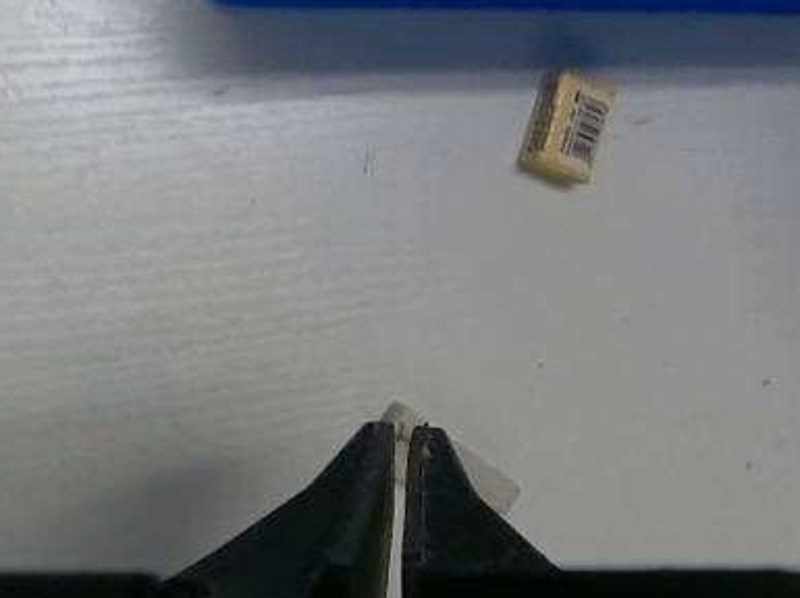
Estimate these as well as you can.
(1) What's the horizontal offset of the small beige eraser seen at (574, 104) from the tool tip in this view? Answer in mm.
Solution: I'd say 51 mm right.
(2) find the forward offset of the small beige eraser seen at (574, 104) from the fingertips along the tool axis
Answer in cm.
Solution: 14.8 cm or so.
